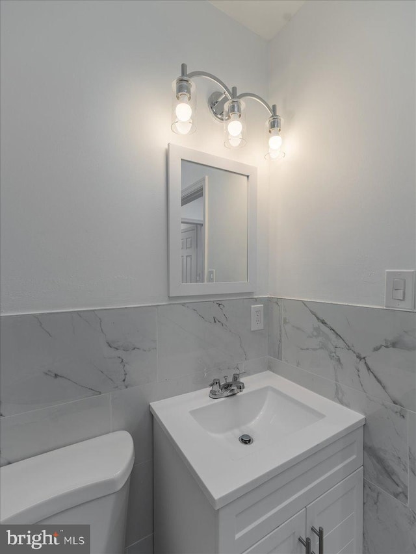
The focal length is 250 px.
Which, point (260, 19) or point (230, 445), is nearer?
point (230, 445)

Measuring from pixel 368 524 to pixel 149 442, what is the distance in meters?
0.86

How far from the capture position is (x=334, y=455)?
0.85 metres

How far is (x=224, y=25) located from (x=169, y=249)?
110cm

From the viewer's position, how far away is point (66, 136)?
0.85m

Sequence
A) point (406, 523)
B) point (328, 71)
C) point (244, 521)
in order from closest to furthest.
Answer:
point (244, 521)
point (406, 523)
point (328, 71)

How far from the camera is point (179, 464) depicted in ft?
2.63

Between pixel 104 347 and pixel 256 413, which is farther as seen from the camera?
pixel 256 413

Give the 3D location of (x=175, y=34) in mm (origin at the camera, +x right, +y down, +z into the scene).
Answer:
(-137, -1014, 1059)

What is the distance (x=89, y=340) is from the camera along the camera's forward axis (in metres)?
0.89

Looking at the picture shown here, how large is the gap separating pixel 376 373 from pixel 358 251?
445 millimetres

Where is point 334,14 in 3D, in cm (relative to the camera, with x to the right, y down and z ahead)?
(51, -107, 103)

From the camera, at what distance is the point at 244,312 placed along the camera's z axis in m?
1.25

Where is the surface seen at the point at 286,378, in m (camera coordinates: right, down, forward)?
(0.39, 0.50, 1.24)

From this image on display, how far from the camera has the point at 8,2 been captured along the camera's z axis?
768mm

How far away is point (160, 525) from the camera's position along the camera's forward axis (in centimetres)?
95

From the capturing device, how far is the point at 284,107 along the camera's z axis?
4.14ft

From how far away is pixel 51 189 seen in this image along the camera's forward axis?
2.72ft

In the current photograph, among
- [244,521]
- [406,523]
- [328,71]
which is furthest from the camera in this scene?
[328,71]

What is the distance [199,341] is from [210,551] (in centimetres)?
63

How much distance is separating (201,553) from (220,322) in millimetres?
728

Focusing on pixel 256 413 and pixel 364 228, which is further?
pixel 256 413

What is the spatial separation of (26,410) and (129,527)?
63 centimetres
